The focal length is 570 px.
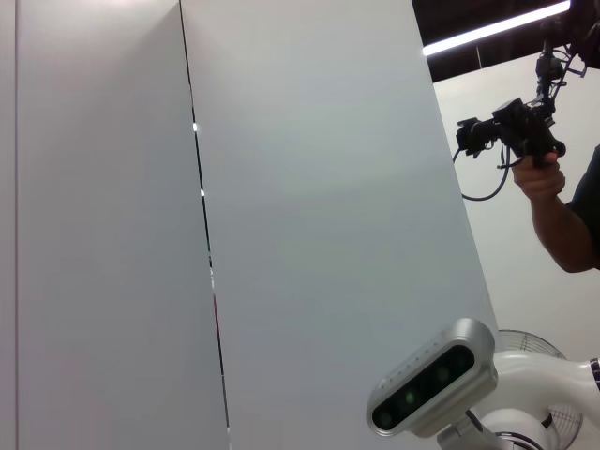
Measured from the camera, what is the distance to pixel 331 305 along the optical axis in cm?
85.8

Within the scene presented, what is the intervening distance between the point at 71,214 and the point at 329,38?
1.849ft

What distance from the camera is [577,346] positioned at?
98.55 inches

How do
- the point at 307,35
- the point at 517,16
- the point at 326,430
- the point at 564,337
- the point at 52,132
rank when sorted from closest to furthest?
1. the point at 52,132
2. the point at 326,430
3. the point at 307,35
4. the point at 564,337
5. the point at 517,16

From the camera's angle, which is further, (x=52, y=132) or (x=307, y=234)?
(x=307, y=234)

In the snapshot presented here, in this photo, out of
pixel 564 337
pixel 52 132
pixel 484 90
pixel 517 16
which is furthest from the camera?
pixel 517 16

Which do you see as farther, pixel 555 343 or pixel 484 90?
pixel 484 90

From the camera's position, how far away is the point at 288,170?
0.956m

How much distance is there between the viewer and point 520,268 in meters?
2.696

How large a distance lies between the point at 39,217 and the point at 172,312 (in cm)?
25.8

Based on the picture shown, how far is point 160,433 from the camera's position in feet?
2.271

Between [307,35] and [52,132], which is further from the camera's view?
[307,35]

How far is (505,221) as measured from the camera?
2.761 metres

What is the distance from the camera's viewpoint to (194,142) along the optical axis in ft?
3.423

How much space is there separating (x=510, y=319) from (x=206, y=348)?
211.9 centimetres

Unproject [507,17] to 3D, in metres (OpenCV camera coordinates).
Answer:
(1.427, -1.405, 3.853)

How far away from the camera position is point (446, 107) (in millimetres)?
3111

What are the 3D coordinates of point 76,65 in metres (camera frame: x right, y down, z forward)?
(-0.284, -0.212, 0.754)

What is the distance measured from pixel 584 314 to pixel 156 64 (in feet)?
7.424

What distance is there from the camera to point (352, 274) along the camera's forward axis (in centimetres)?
85.9

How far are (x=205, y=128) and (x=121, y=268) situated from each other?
0.410m

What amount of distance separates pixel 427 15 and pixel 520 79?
4.070 ft

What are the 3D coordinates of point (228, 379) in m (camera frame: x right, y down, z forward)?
(-0.101, 0.234, 0.883)
